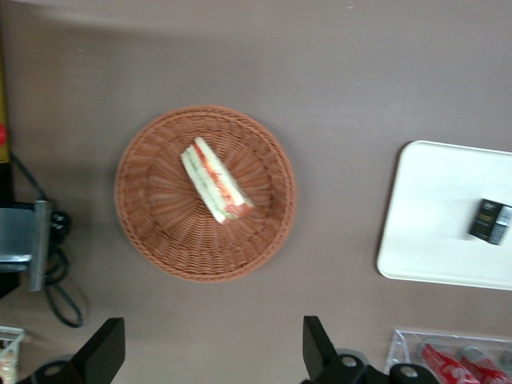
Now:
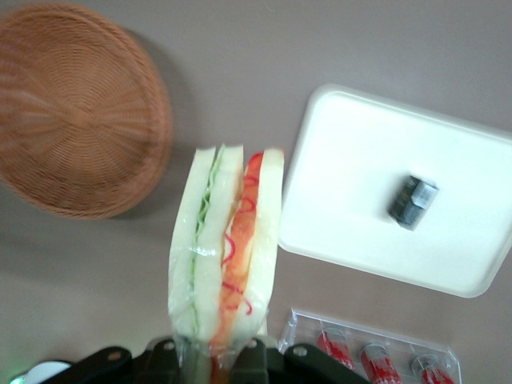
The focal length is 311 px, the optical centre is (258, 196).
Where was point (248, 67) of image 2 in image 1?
[345, 130]
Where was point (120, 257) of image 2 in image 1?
[240, 307]
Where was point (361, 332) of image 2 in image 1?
[457, 339]
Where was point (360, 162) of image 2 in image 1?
[443, 195]
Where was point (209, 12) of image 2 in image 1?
[310, 90]
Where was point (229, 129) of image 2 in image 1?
[332, 183]
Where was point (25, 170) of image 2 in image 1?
[161, 245]
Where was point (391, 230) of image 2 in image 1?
[474, 247]
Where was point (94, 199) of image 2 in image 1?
[225, 261]
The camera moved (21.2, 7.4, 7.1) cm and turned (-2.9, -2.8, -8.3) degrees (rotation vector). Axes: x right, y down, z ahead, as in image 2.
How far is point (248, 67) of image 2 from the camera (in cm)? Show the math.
Same point in image 1: (345, 130)
Lens distortion: small
Corrected for the turn = (345, 130) rotated by (2.9, 2.8, 8.3) degrees = (373, 127)
Parallax in x = 373 - 248 = 125 px
Pixels from centre = 373 - 258 = 115 px
Depth = (focal length * move right - pixels from centre * move ahead) / parallax = (311 * 21.2 - 115 * 7.1) / 125 = (6593.2 - 816.5) / 125 = 5776.7 / 125 = 46.2 cm
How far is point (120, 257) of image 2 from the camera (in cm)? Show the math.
Same point in image 1: (240, 307)
Lens distortion: small
Corrected for the turn = (240, 307) rotated by (2.9, 2.8, 8.3) degrees = (241, 287)
Parallax in x = 241 - 120 = 121 px
Pixels from centre = 241 - 258 = -17 px
Depth = (focal length * move right - pixels from centre * move ahead) / parallax = (311 * 21.2 - (-17) * 7.1) / 121 = (6593.2 - (-120.7)) / 121 = 6713.9 / 121 = 55.5 cm
